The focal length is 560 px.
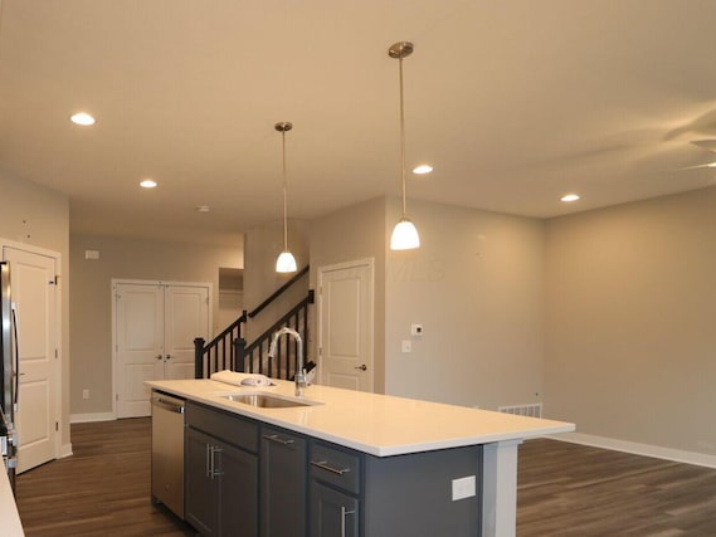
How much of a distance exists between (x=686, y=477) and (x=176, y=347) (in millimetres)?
7108

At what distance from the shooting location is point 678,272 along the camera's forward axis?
223 inches

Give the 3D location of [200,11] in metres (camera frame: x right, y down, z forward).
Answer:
(-0.67, -1.09, 2.38)

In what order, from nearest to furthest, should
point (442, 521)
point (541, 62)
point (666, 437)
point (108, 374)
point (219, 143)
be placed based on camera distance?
point (442, 521) < point (541, 62) < point (219, 143) < point (666, 437) < point (108, 374)

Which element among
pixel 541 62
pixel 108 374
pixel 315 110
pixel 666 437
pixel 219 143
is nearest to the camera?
pixel 541 62

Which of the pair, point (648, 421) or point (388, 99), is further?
point (648, 421)

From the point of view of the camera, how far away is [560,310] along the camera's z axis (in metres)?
6.83

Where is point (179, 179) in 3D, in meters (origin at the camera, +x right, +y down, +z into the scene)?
(-1.66, -0.83, 5.19)

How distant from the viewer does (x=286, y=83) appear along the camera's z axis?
3.11 metres

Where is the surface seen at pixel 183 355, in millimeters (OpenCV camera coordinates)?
(-2816, 1398, 8997)

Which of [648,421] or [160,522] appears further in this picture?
[648,421]

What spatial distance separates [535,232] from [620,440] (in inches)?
103

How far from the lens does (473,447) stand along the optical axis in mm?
2338

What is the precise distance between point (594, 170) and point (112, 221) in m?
5.84

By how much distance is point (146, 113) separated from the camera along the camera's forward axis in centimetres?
355

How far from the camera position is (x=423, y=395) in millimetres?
5898

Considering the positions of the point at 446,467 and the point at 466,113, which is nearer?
the point at 446,467

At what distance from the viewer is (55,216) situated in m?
5.69

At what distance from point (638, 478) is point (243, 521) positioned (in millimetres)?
3723

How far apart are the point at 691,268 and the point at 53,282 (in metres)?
6.41

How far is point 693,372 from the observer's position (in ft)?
18.0

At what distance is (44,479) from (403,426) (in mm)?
4142

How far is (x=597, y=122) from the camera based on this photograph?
3.71 m
